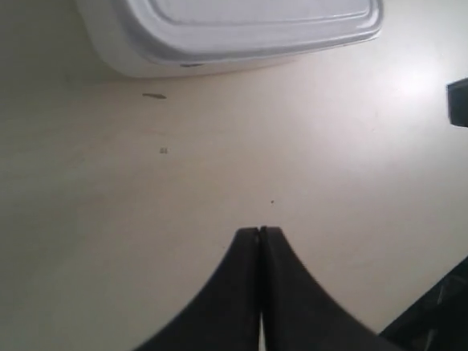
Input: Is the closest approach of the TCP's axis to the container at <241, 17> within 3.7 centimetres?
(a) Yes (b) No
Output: b
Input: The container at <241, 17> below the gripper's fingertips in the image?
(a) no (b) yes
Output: a
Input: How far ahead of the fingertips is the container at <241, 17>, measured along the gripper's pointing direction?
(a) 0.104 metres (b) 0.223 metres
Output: a
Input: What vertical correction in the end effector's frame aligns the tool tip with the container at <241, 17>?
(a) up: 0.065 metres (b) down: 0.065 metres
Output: a
